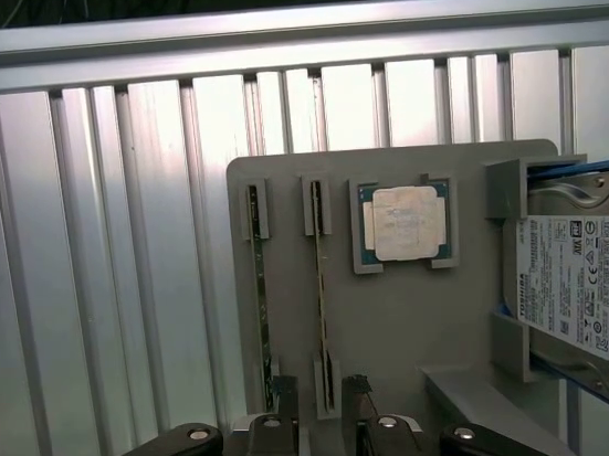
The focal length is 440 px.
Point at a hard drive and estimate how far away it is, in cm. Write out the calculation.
Location: (578, 257)
Endpoints: (578, 175), (578, 382)
Span in the image = 382 - 175 = 207 px
Actual span ≈ 10.0 cm
Depth = focal length · actual span / span in the image = 440 · 10.0 / 207 = 21.3 cm
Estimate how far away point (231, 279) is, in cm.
27.8
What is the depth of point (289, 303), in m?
0.27
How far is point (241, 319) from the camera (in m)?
0.28
